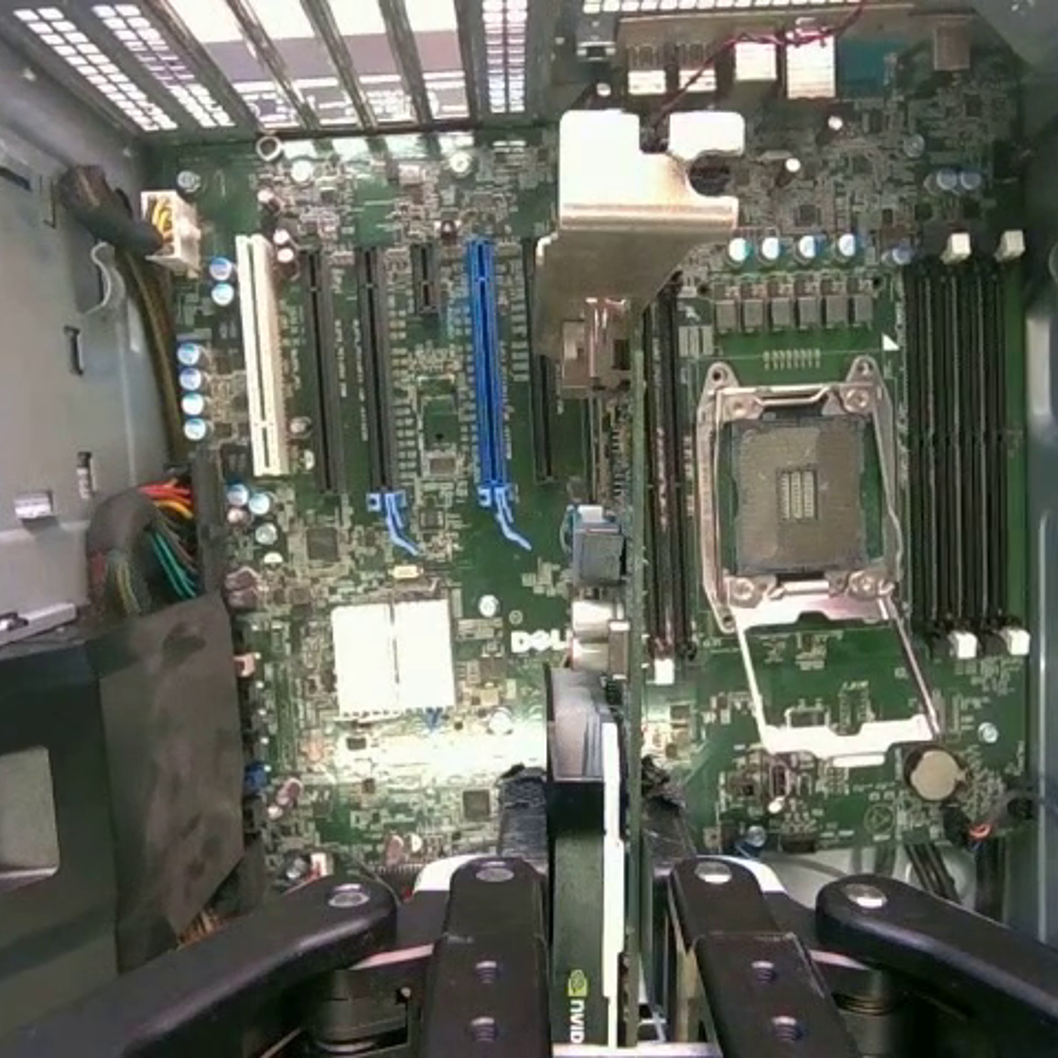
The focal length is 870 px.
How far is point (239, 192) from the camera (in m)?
0.32
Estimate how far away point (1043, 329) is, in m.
0.32
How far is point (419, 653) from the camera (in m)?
0.33
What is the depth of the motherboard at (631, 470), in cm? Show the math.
Real span ≈ 31.1 cm
Edges: (205, 517), (1022, 428)
Span in the image = √((1022 - 205)² + (517 - 428)²) = 822 px
Distance from the camera = focal length · real span / span in the image = 870 · 31.1 / 822 = 32.9 cm
